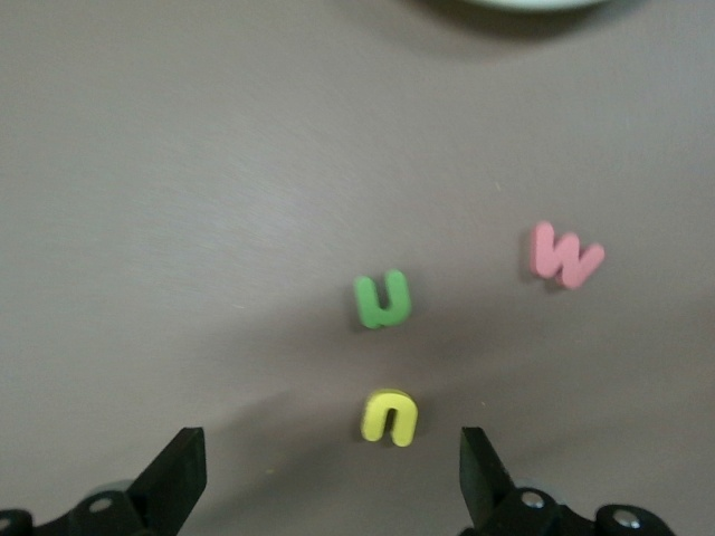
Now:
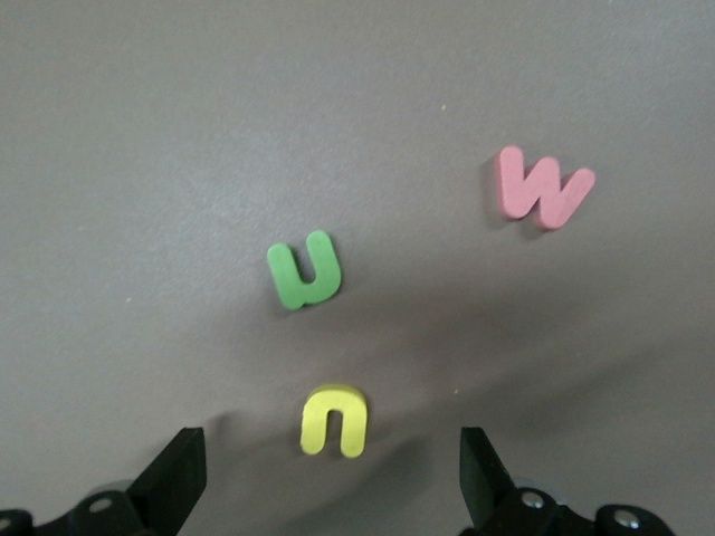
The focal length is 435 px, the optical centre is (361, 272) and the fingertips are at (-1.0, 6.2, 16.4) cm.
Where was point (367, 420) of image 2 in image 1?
[416, 419]
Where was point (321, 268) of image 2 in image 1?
[395, 299]
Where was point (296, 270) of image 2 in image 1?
[375, 298]
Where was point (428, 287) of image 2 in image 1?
[472, 322]
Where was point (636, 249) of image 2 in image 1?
[628, 309]
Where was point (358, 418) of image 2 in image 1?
[410, 417]
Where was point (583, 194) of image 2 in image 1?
[595, 264]
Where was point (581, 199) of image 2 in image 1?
[593, 267]
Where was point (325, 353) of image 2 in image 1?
[391, 364]
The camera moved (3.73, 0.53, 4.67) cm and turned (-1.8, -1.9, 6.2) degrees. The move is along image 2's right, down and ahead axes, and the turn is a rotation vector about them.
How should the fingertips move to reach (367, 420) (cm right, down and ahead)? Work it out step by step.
Match in image 1: (416, 419)
Lens distortion: small
Without the rotation = (416, 419) rotated by (1.8, 1.9, -6.2) degrees = (445, 397)
Disparity in x = 445 − 367 = 78 px
Pixels from centre = 445 − 361 = 84 px
Depth = (focal length × move right − pixels from centre × move ahead) ÷ disparity = (435 × 3.73 − 84 × 4.67) ÷ 78 = (1622.55 − 392.28) ÷ 78 = 1230.27 ÷ 78 = 15.8 cm
Right of the camera = (x − centre x) × depth ÷ focal length = (367 − 361) × 15.8 ÷ 435 = 0.2 cm
Down from the camera = (y − centre y) × depth ÷ focal length = (420 − 272) × 15.8 ÷ 435 = 5.4 cm
From the fingertips = (right, down, depth) − fingertips = (0.2, 5.4, 15.8) − (-1.0, 6.2, 16.4) = (1.2, -0.8, -0.6) cm
Between the fingers? yes
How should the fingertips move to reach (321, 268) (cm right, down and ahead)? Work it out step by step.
Match in image 1: (395, 299)
Lens distortion: small
Without the rotation = (395, 299) rotated by (1.8, 1.9, -6.2) degrees = (411, 281)
Disparity in x = 411 − 321 = 90 px
Pixels from centre = 411 − 361 = 50 px
Depth = (focal length × move right − pixels from centre × move ahead) ÷ disparity = (435 × 3.73 − 50 × 4.67) ÷ 90 = (1622.55 − 233.5) ÷ 90 = 1389.05 ÷ 90 = 15.4 cm
Right of the camera = (x − centre x) × depth ÷ focal length = (321 − 361) × 15.4 ÷ 435 = -1.4 cm
Down from the camera = (y − centre y) × depth ÷ focal length = (268 − 272) × 15.4 ÷ 435 = -0.1 cm
From the fingertips = (right, down, depth) − fingertips = (-1.4, -0.1, 15.4) − (-1.0, 6.2, 16.4) = (-0.4, -6.3, -1.0) cm
Between the fingers? no
